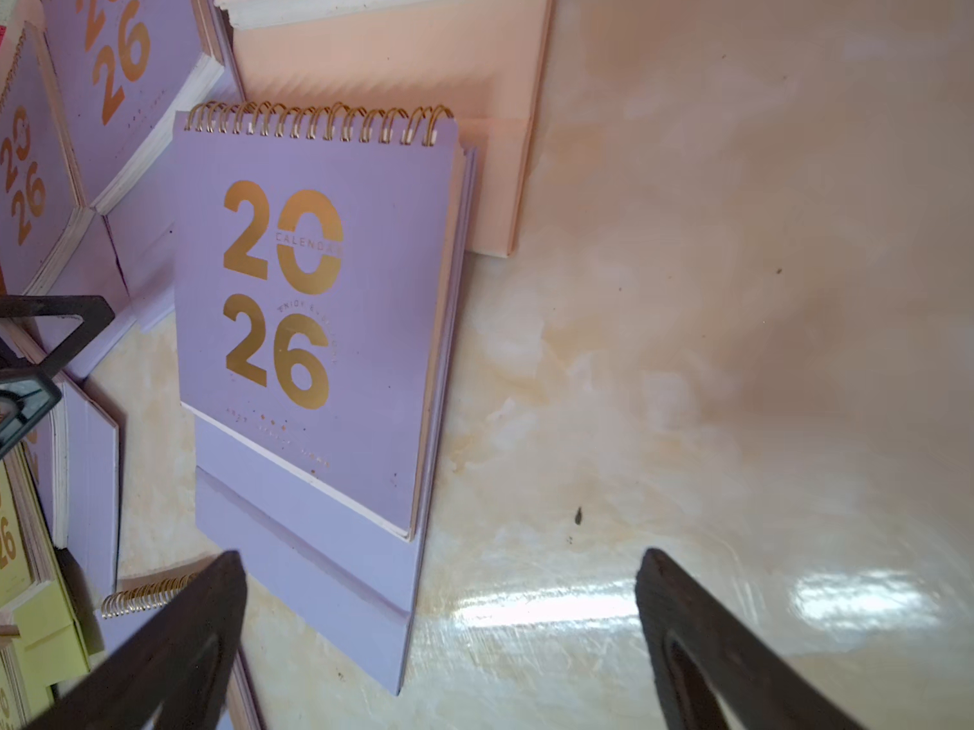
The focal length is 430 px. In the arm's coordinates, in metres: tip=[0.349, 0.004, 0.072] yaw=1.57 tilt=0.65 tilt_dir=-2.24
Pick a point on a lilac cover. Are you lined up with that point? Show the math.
Lilac cover: pixel (354, 438)
Going straight down, the gripper lands at: (532, 477)
Offset right in the image: about -0.069 m
Offset up in the image: about 0.005 m
Image right, in the arm's axes = (cos(yaw), sin(yaw)) = (cos(1.57), sin(1.57)) = (0.001, 1.000)
Image up, in the arm's axes = (-sin(yaw), cos(yaw)) = (-1.000, 0.001)
Move = offset right * image right + offset up * image up = -0.069 * (0.001, 1.000) + 0.005 * (-1.000, 0.001) = (-0.005, -0.069) m
Target = tip + move = (0.349, 0.004) + (-0.005, -0.069) = (0.344, -0.065) m
Distance to move = sqrt((-0.005)^2 + (-0.069)^2) = 0.069 m
Lined up (within 0.02 m)? 0.069 >= 0.02, so no
